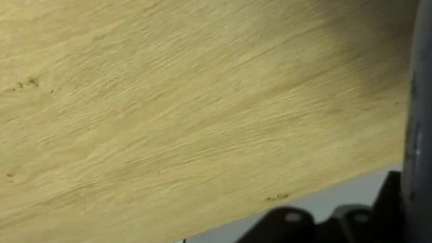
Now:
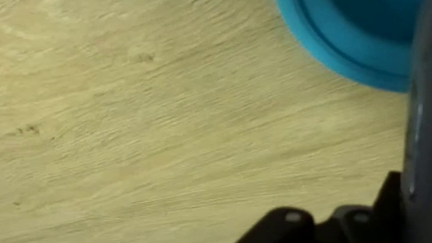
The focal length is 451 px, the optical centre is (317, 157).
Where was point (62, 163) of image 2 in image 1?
[59, 121]
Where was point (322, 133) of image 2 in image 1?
[303, 65]
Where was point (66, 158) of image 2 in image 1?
[63, 114]
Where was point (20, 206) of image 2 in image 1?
[13, 178]
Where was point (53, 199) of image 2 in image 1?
[47, 165]
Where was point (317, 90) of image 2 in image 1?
[298, 18]
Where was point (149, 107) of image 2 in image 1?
[146, 48]
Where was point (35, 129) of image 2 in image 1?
[35, 82]
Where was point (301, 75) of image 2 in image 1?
[283, 3]
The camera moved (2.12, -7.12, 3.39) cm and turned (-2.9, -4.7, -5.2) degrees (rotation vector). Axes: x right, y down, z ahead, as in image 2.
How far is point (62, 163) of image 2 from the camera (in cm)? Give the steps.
In image 1: (59, 121)
Lens distortion: small
With the camera's turn undone = (59, 121) rotated by (2.9, 4.7, 5.2) degrees = (110, 79)
Disparity in y = 79 - 163 = -84 px
Pixels from centre = 79 - 157 = -78 px
Depth = (focal length * move down - pixels from centre * move ahead) / disparity = (451 * (-7.12) - (-78) * 3.39) / (-84) = (-3211.12 - (-264.42)) / (-84) = -2946.7 / (-84) = 35.1 cm
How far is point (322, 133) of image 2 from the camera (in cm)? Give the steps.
In image 1: (303, 65)
Lens distortion: small
With the camera's turn undone = (303, 65) rotated by (2.9, 4.7, 5.2) degrees = (350, 42)
Disparity in y = 42 - 133 = -91 px
Pixels from centre = 42 - 157 = -115 px
Depth = (focal length * move down - pixels from centre * move ahead) / disparity = (451 * (-7.12) - (-115) * 3.39) / (-91) = (-3211.12 - (-389.85)) / (-91) = -2821.27 / (-91) = 31.0 cm
